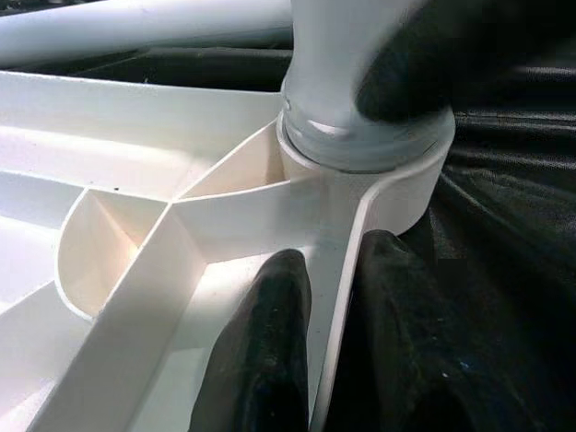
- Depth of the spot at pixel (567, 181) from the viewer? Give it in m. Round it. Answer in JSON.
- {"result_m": 0.12}
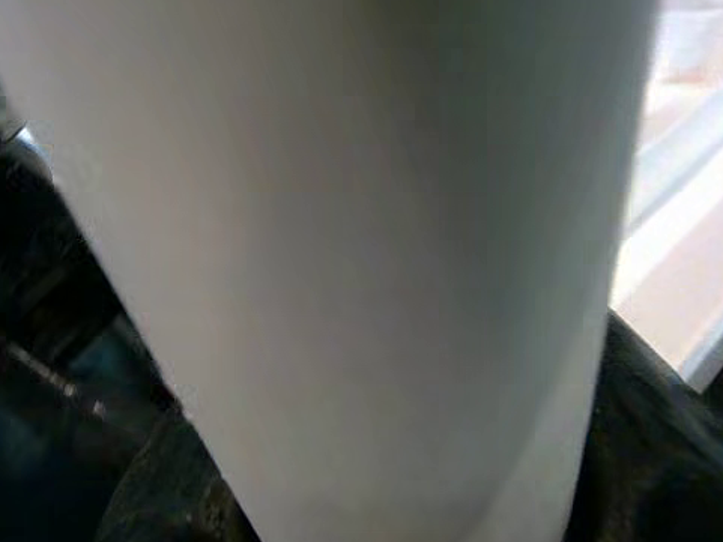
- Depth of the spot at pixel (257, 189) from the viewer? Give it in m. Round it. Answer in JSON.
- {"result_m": 0.04}
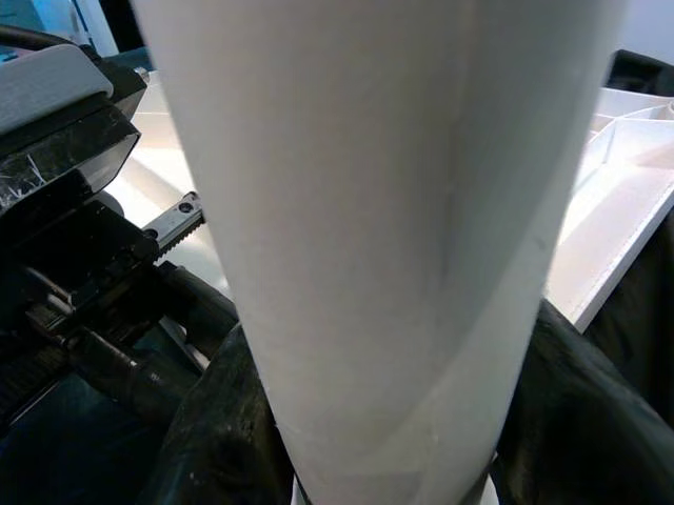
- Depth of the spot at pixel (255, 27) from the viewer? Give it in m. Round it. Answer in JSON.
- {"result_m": 0.04}
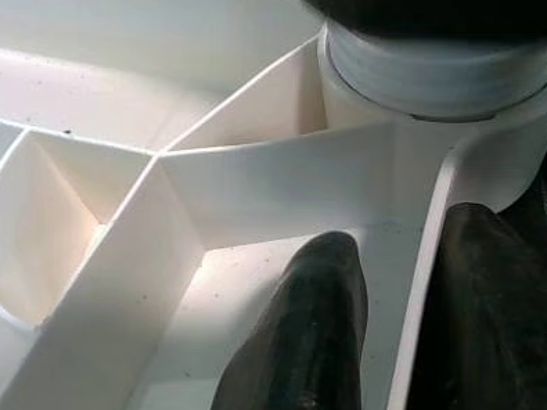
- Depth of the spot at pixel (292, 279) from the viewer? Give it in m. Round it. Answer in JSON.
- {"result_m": 0.08}
